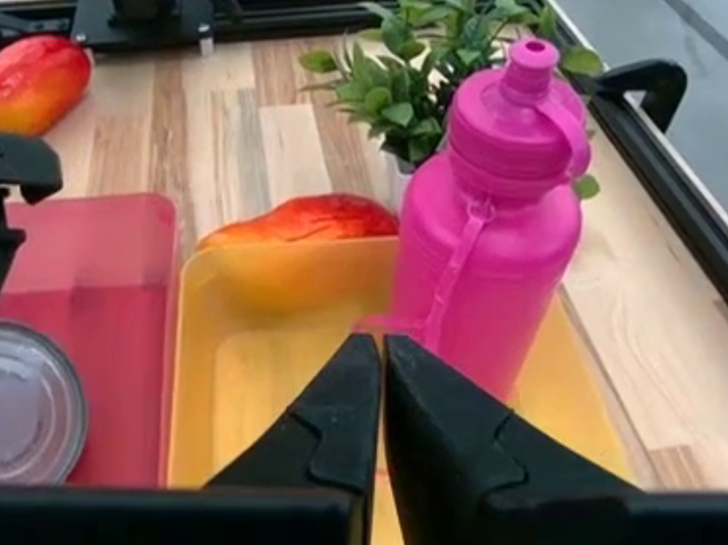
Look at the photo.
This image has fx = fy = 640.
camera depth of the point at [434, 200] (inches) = 10.1
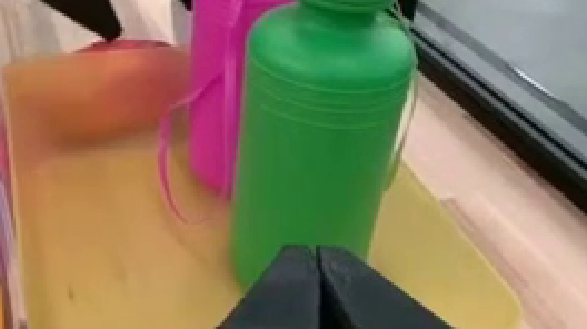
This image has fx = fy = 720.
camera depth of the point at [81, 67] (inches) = 16.8
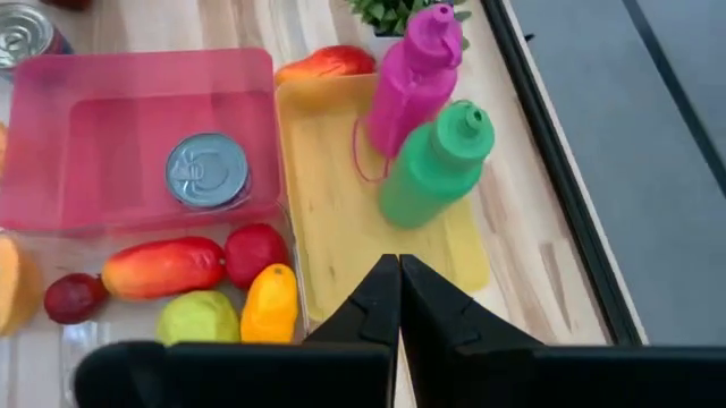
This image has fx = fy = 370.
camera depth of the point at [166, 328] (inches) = 12.7
